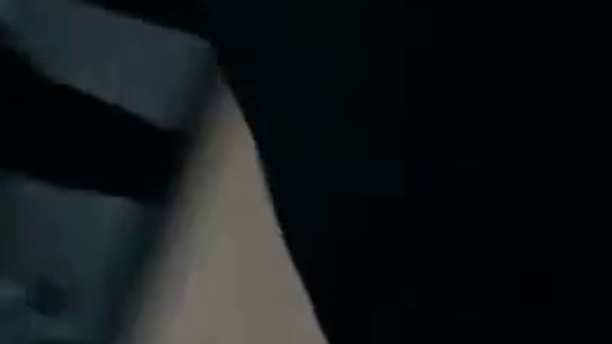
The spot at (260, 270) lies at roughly 20 cm from the camera.
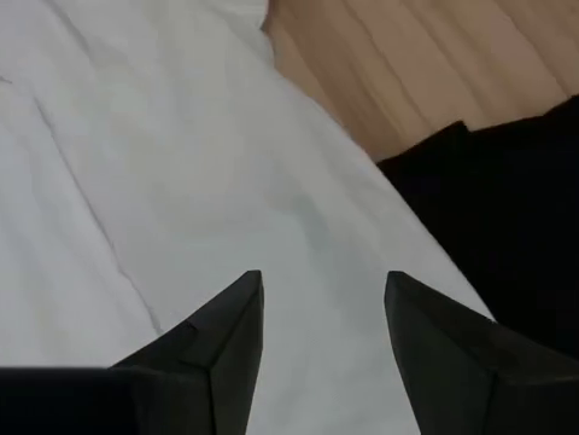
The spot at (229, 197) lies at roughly 28 cm from the camera.
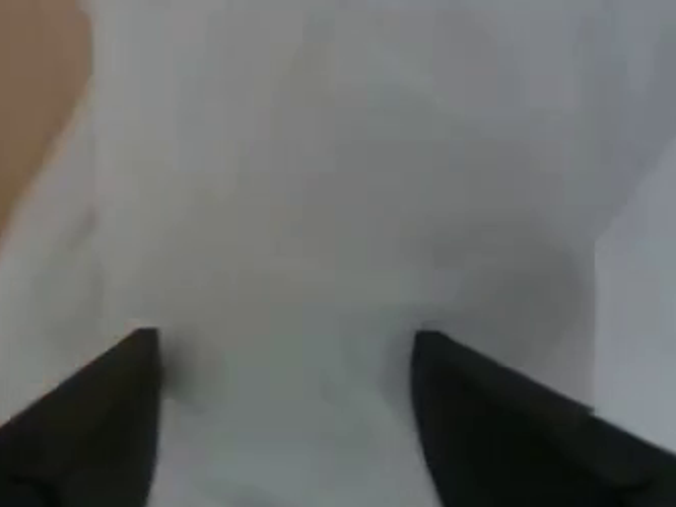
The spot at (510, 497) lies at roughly 8 cm from the camera.
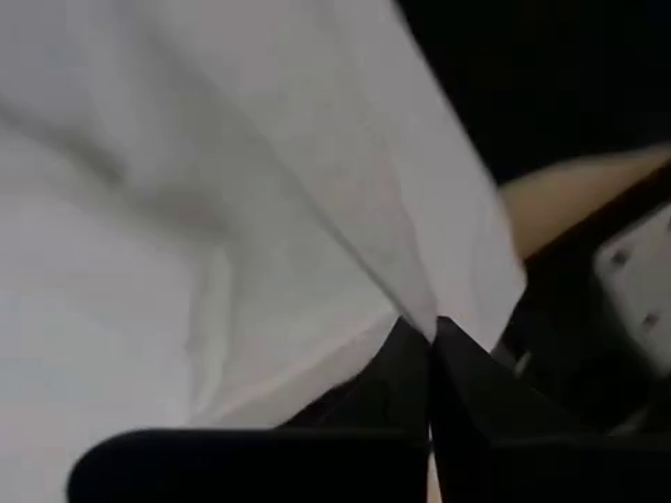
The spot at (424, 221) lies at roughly 19 cm from the camera.
